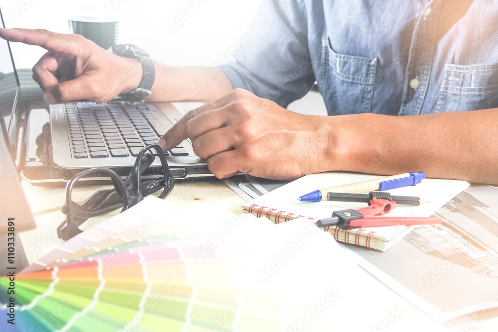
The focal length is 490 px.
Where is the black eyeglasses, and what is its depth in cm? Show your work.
Position in the image: (116, 194)
Edge pixels: (57, 227), (167, 164)
Size in pixels = sqrt((167 - 57)^2 + (227 - 164)^2) = 127 px
Physical size ≈ 12.0 cm
Distance = focal length * physical size / size in pixels = 490 * 12.0 / 127 = 46.3 cm
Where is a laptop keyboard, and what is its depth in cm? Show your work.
Position in the image: (113, 129)
Edge pixels: (69, 126), (183, 146)
Size in pixels = sqrt((183 - 69)^2 + (146 - 126)^2) = 116 px
Physical size ≈ 14.6 cm
Distance = focal length * physical size / size in pixels = 490 * 14.6 / 116 = 61.7 cm
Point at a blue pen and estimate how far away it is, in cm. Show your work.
Position in the image: (368, 185)
Edge pixels: (299, 198), (424, 175)
Size in pixels = sqrt((424 - 299)^2 + (198 - 175)^2) = 127 px
Physical size ≈ 13.3 cm
Distance = focal length * physical size / size in pixels = 490 * 13.3 / 127 = 51.3 cm
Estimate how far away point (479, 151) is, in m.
0.558
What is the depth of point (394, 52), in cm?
79.5
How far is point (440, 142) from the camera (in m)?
0.568
